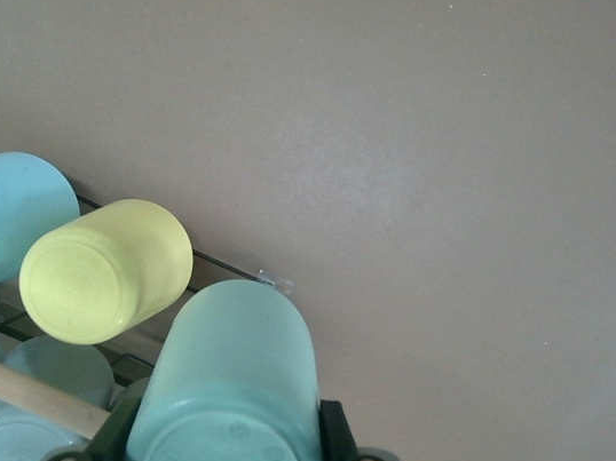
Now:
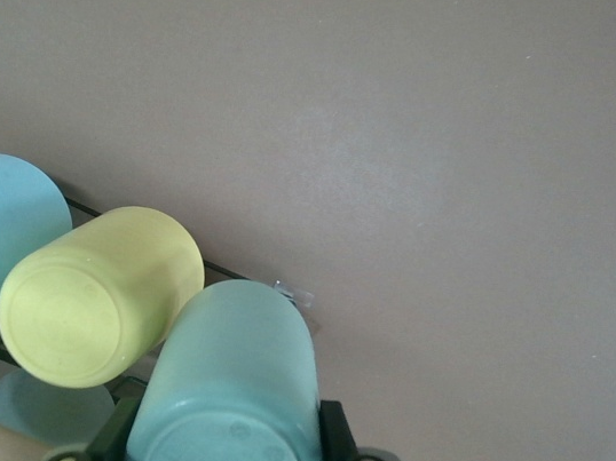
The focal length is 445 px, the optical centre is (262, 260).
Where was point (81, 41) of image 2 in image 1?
[89, 55]
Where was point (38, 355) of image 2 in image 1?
[52, 315]
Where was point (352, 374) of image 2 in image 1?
[327, 356]
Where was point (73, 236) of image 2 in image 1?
[83, 220]
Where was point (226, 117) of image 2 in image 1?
[216, 123]
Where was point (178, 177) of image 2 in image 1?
[173, 176]
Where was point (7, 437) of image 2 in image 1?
[26, 381]
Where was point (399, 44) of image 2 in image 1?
[370, 60]
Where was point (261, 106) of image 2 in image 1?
[248, 114]
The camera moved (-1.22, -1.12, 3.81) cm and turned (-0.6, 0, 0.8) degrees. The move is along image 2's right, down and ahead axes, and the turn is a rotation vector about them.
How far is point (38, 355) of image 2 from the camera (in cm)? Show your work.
Same point in image 1: (52, 315)
Lens distortion: small
Corrected for the turn = (52, 315) rotated by (0.6, 0, -0.8) degrees = (53, 313)
Shift in y = 313 - 355 = -42 px
Pixels from centre = 313 - 260 = 53 px
Depth = (focal length * move down - pixels from centre * move ahead) / shift = (445 * (-1.12) - 53 * 3.81) / (-42) = (-498.4 - 201.93) / (-42) = -700.33 / (-42) = 16.7 cm
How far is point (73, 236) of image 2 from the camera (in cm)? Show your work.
Same point in image 1: (83, 220)
Lens distortion: small
Corrected for the turn = (83, 220) rotated by (0.6, 0, -0.8) degrees = (82, 218)
Shift in y = 218 - 236 = -18 px
Pixels from centre = 218 - 260 = -42 px
Depth = (focal length * move down - pixels from centre * move ahead) / shift = (445 * (-1.12) - (-42) * 3.81) / (-18) = (-498.4 - (-160.02)) / (-18) = -338.38 / (-18) = 18.8 cm
